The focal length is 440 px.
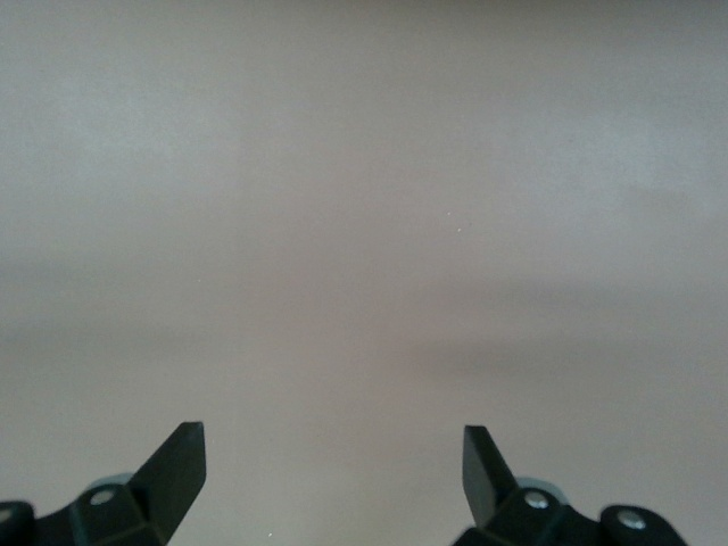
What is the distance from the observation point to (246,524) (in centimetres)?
58.6

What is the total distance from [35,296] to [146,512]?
1.752ft

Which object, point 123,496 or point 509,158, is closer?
point 123,496

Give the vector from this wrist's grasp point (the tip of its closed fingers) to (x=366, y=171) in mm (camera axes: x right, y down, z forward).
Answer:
(11, -179, 343)

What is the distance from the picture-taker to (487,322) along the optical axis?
1.778ft

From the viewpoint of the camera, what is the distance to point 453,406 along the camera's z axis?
0.56 meters

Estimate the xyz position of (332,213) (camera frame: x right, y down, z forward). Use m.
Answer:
(-0.040, -0.072, 0.515)

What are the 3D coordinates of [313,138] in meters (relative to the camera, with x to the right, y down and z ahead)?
(-0.061, -0.155, 0.499)

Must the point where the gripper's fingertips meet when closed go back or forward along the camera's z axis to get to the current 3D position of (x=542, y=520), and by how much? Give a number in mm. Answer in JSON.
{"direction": "back", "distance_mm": 66}

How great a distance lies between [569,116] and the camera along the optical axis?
0.50 m

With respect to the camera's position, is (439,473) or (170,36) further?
(439,473)

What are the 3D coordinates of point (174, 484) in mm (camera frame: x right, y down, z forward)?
(-56, 61, 126)

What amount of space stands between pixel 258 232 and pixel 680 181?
0.50 m

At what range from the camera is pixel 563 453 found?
57.4 centimetres

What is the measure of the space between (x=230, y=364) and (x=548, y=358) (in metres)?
0.40

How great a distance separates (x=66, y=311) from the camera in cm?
52.7

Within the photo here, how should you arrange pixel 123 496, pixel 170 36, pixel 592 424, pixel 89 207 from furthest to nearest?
pixel 592 424 > pixel 89 207 > pixel 170 36 > pixel 123 496

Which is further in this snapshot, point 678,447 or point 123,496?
point 678,447

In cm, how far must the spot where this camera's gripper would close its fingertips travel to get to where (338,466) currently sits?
45.2

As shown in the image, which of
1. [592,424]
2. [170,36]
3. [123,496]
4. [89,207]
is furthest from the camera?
[592,424]

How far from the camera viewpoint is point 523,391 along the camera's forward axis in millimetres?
558

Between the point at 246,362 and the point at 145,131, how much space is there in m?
0.29

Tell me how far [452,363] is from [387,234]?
181 mm

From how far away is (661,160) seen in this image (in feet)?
1.68

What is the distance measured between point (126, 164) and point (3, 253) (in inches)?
7.23

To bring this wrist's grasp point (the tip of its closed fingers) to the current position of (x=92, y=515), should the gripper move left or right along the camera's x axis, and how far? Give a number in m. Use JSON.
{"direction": "left", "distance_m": 0.052}

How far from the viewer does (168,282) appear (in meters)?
0.53
